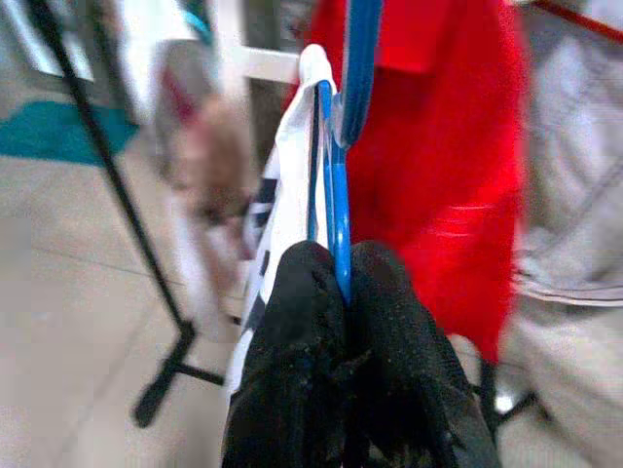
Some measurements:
Operator: How far is pixel x=274, y=310 from me, looking through this camera? Round it.
Robot: Approx. 3 inches.
Operator: How far is pixel x=22, y=306 from me, looking through this camera? Round it.
Robot: Approx. 34 inches.
Operator: How far is pixel x=588, y=243 from me, looking through this camera? Round it.
Robot: Approx. 12 inches.
